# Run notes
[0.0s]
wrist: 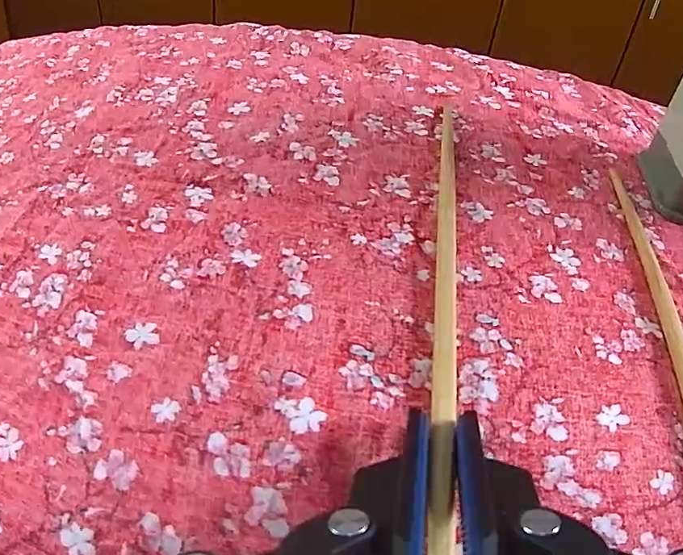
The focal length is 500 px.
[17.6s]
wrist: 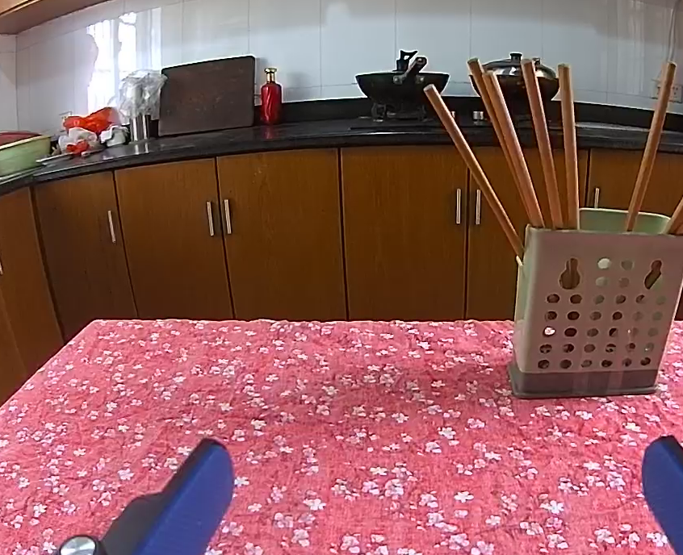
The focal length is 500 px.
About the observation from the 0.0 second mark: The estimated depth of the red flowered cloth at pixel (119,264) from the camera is 0.160 m.
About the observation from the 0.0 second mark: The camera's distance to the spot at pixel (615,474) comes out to 0.116 m.
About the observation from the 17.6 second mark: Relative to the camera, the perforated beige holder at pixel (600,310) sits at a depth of 0.332 m.
